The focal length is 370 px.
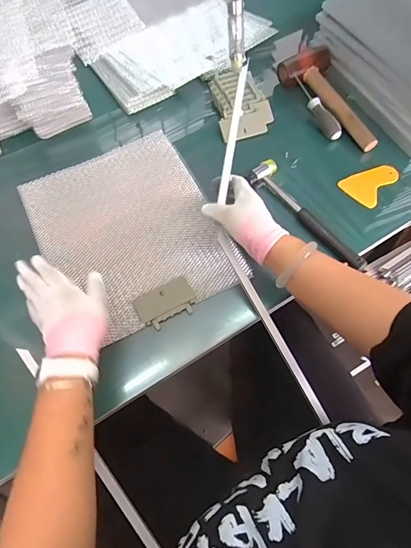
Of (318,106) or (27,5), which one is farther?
(318,106)

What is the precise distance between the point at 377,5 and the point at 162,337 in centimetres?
62.8

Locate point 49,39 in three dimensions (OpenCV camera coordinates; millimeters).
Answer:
(-202, -302, 472)

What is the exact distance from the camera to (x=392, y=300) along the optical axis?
432mm

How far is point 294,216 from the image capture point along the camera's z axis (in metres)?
0.60

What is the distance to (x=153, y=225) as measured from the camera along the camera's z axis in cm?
59.9

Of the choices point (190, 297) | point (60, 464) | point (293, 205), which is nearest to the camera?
point (60, 464)

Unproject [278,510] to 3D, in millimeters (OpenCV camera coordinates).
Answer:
(57, 185, 286)

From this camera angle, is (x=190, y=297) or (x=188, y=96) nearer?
(x=190, y=297)

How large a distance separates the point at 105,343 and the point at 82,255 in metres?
0.15

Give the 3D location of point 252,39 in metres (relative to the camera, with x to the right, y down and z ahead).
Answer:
(0.095, -0.469, 0.730)

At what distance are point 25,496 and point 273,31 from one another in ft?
2.79

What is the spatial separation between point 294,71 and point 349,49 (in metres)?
0.10

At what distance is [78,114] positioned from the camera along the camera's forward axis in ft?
2.17

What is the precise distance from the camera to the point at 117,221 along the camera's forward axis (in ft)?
1.99

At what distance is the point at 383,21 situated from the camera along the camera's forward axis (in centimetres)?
59.1

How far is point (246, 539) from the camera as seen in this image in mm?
263

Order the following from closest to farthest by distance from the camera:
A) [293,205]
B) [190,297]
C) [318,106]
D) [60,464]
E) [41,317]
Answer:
[60,464], [41,317], [190,297], [293,205], [318,106]

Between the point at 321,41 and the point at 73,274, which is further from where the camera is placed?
the point at 321,41

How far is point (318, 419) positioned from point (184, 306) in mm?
247

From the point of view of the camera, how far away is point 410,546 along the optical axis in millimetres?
222

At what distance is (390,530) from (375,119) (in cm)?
68.1

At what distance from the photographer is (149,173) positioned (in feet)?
2.11
